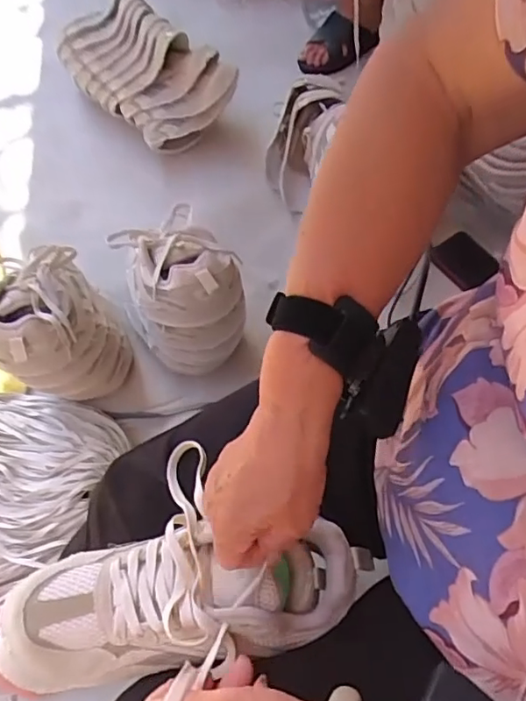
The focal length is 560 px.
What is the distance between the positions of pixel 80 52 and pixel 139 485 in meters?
1.108

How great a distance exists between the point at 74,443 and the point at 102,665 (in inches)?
17.52

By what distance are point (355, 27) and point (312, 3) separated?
280mm

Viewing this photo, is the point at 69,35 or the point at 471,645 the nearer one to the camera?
the point at 471,645

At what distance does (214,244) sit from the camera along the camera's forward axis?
0.723m

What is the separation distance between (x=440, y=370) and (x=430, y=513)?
0.084m

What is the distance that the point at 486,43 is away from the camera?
268mm

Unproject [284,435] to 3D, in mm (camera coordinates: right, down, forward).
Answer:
(12, 47, 302)

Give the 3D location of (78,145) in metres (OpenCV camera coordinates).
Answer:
(-0.339, -0.377, 1.064)

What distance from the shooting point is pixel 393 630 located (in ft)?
1.309

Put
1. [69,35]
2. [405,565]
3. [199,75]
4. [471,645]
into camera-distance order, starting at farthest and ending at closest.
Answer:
[69,35]
[199,75]
[405,565]
[471,645]

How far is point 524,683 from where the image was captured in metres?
0.259

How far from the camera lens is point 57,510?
2.406 feet

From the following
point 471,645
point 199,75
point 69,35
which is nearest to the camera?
point 471,645

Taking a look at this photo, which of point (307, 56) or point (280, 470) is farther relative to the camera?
point (307, 56)

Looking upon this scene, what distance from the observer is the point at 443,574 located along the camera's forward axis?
11.97 inches

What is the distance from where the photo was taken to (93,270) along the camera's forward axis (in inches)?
43.16

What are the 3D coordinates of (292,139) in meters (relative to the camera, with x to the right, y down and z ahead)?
(0.054, -0.381, 1.031)

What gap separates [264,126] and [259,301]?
0.432 m

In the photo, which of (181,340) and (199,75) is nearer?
(181,340)

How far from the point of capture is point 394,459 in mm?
355

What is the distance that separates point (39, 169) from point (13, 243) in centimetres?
18.8

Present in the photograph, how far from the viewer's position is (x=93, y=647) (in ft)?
1.217
